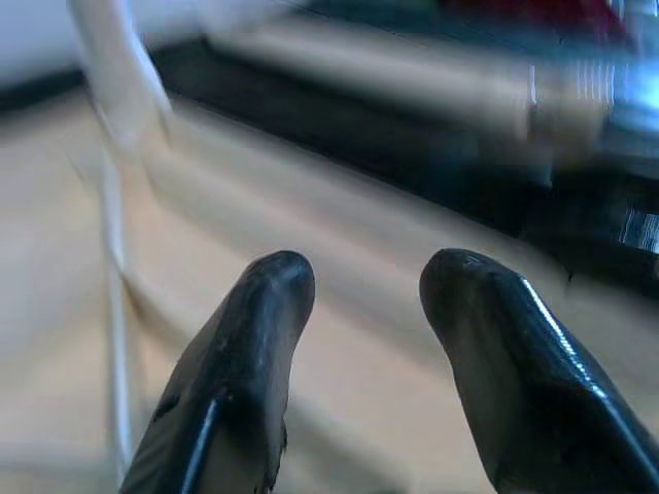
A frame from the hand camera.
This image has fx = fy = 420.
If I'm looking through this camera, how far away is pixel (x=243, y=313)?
69mm.
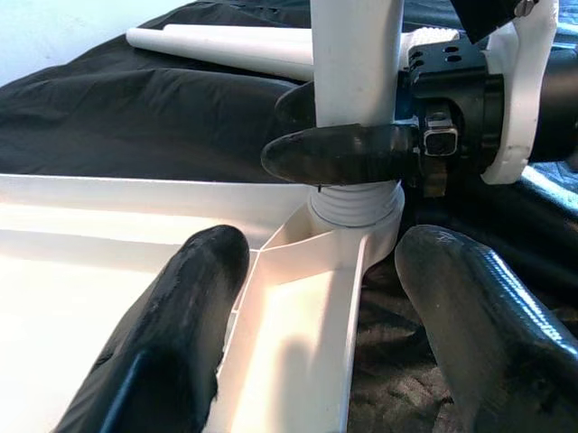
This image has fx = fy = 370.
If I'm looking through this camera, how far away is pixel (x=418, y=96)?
148mm.
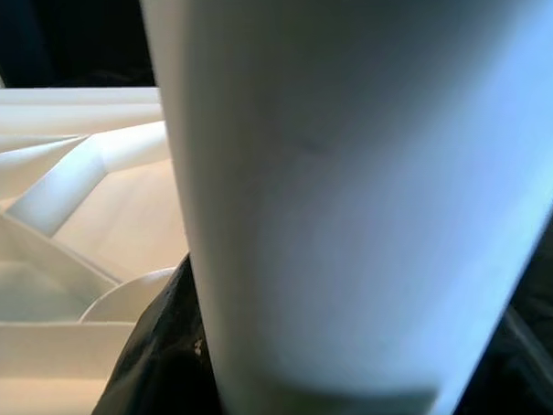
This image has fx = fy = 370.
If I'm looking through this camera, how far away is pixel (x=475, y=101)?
43mm.
